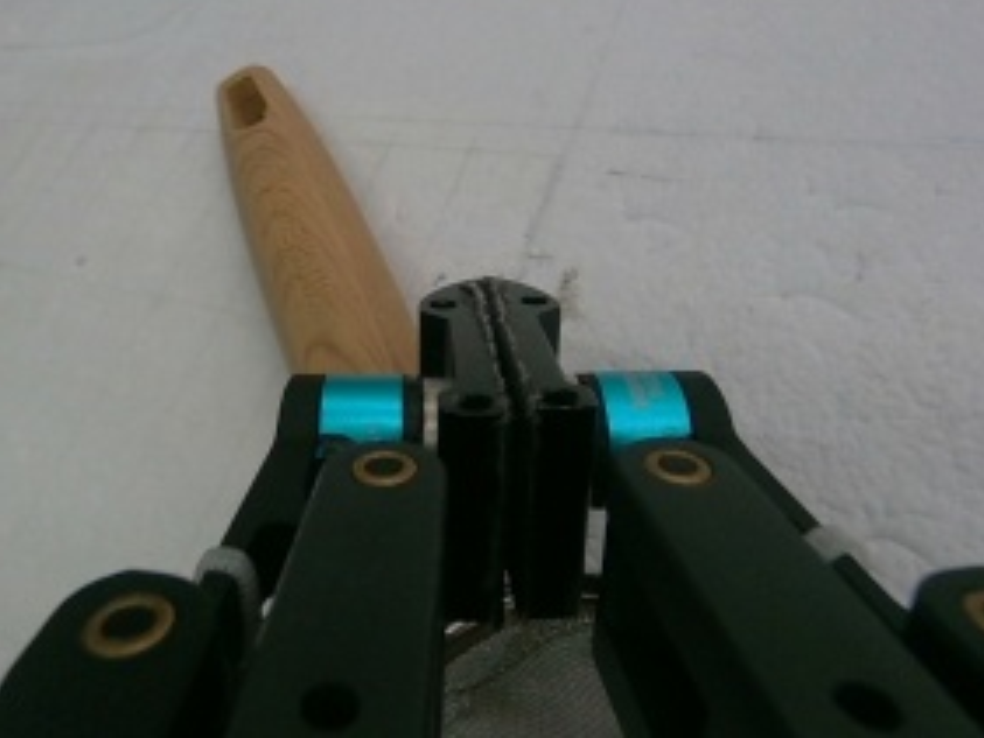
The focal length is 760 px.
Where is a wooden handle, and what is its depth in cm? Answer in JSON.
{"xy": [344, 320], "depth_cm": 11.9}
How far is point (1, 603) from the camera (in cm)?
14.1
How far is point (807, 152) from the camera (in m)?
0.134
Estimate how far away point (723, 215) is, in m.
0.133
